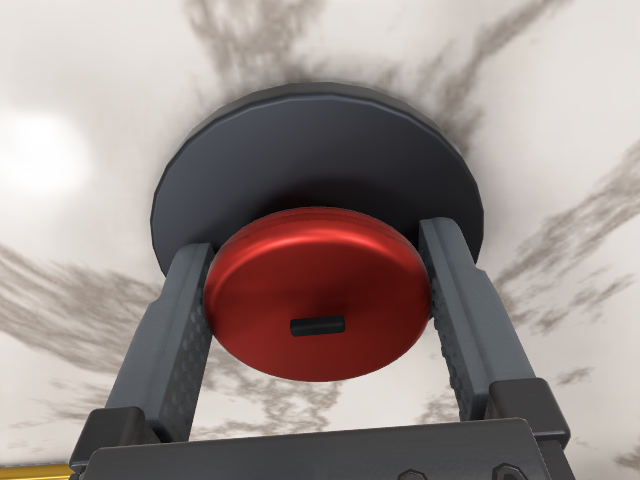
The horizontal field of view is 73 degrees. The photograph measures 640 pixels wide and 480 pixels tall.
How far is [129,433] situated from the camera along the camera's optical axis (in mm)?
80

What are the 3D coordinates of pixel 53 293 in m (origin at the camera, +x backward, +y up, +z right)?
(-0.158, -0.020, -0.098)

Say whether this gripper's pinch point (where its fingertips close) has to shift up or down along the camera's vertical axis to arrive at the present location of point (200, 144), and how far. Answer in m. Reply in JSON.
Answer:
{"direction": "up", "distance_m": 0.027}

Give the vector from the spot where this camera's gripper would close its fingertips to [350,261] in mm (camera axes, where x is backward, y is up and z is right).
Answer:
(32, -1, 8)

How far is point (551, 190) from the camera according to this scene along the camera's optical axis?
13.1 centimetres

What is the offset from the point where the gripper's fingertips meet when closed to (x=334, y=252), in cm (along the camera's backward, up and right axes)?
(3.4, 0.1, 0.4)

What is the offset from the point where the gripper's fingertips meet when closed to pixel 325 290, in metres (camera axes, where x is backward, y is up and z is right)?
(0.026, -0.009, 0.002)

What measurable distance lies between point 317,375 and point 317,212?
0.054 m

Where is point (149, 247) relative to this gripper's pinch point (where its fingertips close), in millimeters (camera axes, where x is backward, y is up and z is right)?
(-15, 1, -56)

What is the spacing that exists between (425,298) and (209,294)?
0.053 m

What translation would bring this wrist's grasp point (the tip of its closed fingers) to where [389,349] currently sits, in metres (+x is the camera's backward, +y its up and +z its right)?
(0.012, -0.027, 0.020)

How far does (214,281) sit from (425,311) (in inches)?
2.09

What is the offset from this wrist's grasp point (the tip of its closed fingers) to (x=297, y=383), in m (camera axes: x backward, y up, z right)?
(-0.065, -0.061, -0.009)

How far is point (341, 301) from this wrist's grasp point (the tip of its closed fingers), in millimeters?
27

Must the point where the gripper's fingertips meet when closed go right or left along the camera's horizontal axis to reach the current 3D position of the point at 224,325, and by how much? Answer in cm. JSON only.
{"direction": "left", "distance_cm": 2.4}

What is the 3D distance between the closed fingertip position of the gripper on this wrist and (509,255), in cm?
6.8

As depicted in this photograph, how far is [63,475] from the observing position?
237 millimetres

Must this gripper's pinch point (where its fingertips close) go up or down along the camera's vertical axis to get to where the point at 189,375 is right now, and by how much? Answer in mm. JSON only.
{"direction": "down", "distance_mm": 28}

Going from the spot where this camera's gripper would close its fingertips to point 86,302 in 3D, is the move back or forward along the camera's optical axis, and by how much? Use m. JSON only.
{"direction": "forward", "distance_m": 0.031}

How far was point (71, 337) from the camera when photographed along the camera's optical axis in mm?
174
